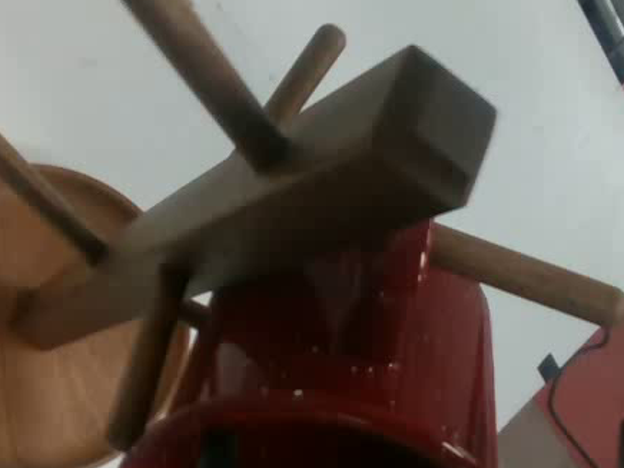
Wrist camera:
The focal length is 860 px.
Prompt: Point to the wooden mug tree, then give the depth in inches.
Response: column 306, row 189, 6.6 inches

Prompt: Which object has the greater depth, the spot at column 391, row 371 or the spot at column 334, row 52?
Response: The spot at column 334, row 52.

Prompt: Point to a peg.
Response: column 530, row 279

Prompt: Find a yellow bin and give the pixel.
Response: No yellow bin in this image.

